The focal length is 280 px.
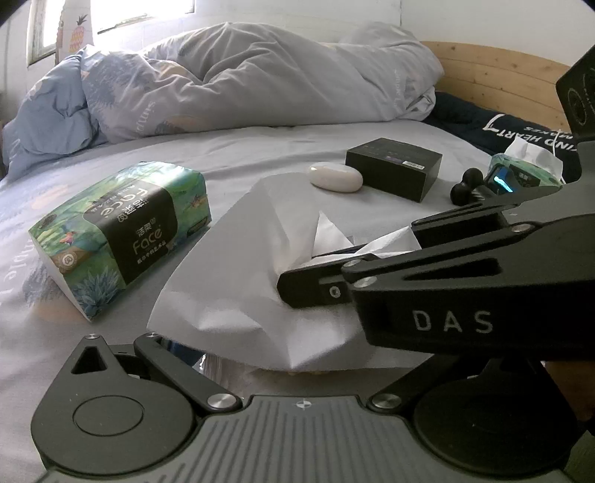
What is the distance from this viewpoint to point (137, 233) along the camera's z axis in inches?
5.96

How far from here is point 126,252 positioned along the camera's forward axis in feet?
0.480

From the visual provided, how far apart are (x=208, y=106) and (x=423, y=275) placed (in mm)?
544

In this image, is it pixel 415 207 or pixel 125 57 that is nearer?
pixel 415 207

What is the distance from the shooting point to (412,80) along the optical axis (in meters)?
0.693

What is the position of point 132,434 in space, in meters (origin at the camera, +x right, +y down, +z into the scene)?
(-0.038, 0.039, 0.042)

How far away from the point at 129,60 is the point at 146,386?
751 millimetres

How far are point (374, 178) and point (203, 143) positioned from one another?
1.016ft

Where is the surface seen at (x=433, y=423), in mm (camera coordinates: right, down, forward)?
(28, 38, 49)

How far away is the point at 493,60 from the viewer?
0.654m

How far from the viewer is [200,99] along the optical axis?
45.3 centimetres

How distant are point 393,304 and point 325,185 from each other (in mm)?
236

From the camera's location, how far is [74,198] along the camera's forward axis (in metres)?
0.156

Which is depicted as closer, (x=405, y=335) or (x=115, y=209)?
(x=405, y=335)

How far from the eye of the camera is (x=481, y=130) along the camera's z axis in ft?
1.989

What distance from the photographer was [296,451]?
4.5cm

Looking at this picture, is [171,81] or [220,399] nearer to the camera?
[220,399]

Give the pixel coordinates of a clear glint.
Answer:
[208,366]
